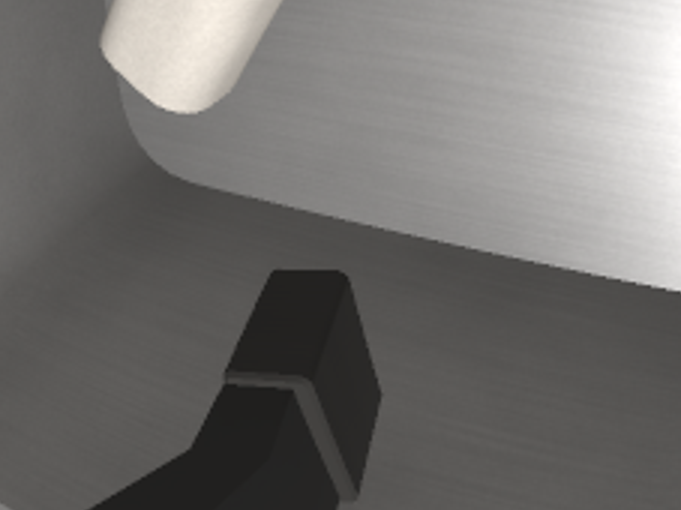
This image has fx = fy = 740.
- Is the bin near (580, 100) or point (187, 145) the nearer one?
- the bin near (580, 100)
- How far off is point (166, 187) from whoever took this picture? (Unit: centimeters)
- 15.8 cm
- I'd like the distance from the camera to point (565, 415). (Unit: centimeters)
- 10.2 cm
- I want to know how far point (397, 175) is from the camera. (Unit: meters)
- 0.132 m
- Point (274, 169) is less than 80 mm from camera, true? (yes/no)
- no
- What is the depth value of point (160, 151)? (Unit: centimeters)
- 15.9 cm
